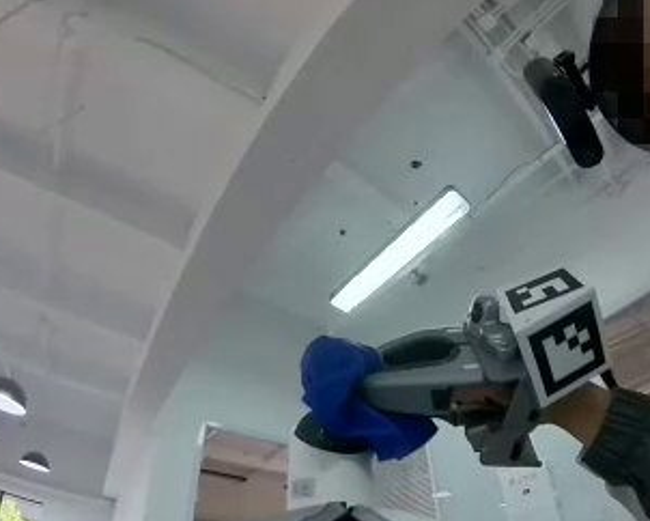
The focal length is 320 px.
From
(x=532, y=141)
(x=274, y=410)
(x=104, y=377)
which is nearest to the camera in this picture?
(x=532, y=141)

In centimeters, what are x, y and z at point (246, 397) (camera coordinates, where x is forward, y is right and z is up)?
(297.7, -80.3, -132.4)

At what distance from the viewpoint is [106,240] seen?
2.605 m

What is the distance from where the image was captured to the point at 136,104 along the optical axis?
205.7 cm

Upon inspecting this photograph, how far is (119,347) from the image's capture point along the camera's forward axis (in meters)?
3.369

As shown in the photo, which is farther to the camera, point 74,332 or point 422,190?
point 74,332

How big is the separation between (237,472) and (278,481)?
73.5 cm

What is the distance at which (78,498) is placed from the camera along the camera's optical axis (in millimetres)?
3920

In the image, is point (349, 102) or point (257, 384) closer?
point (349, 102)

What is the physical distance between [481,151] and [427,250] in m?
1.025

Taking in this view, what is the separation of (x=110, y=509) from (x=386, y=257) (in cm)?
630.3

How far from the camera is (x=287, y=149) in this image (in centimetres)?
90.2

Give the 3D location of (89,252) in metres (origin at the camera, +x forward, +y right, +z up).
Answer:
(2.664, -2.113, 0.167)

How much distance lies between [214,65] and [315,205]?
4.231ft

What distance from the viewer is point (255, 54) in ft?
6.558

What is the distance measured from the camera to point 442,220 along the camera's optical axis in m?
1.989

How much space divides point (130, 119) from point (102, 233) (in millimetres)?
1019

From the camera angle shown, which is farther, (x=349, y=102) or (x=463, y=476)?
(x=463, y=476)

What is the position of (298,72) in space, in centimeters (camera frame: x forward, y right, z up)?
(77.7, -6.7, 45.8)

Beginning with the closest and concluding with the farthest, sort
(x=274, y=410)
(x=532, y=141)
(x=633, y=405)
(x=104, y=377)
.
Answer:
(x=633, y=405) < (x=532, y=141) < (x=274, y=410) < (x=104, y=377)

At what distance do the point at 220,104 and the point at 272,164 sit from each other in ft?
5.084

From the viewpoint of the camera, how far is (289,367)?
3520mm

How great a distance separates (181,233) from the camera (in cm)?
272.1
